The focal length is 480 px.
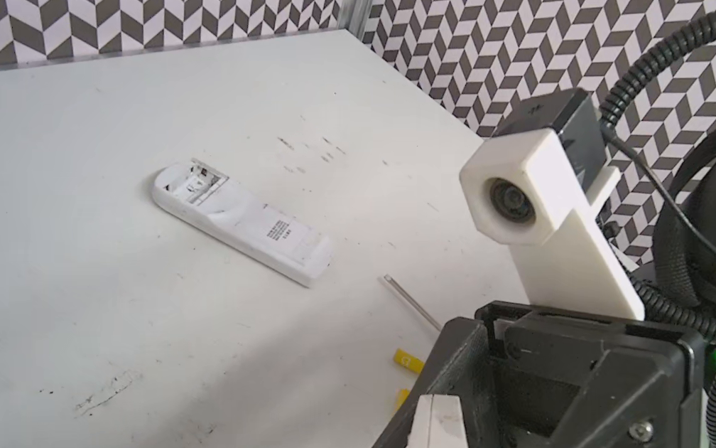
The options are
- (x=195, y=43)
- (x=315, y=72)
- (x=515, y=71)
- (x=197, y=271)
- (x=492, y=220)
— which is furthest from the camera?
(x=515, y=71)

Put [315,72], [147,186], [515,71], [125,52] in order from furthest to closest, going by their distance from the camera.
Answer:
[515,71] → [315,72] → [125,52] → [147,186]

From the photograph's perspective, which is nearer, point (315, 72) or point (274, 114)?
point (274, 114)

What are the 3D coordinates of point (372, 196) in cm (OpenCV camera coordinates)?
(2.2, -2.3, 53.5)

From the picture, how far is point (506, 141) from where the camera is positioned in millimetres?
175

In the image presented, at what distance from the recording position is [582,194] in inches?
6.52

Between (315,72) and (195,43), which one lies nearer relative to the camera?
(195,43)

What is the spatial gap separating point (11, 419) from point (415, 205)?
39.6 centimetres

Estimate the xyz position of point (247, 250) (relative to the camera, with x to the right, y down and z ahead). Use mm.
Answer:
(-86, 25, 409)

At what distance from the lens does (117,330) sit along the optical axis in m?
0.328

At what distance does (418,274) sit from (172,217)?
22.1 centimetres

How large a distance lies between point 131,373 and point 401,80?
1.935 feet

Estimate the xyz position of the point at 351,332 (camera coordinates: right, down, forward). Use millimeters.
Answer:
(-2, 86, 389)

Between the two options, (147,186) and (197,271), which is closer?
(197,271)

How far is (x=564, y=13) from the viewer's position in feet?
2.253

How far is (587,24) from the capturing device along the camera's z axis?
67.3 centimetres

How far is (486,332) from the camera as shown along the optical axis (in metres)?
0.204

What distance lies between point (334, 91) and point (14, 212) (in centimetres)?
39.4

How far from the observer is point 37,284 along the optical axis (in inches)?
13.23

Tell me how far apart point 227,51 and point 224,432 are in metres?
0.465

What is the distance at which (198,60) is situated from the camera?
606 mm

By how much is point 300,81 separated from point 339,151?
12.7 cm

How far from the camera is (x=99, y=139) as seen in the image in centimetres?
45.6
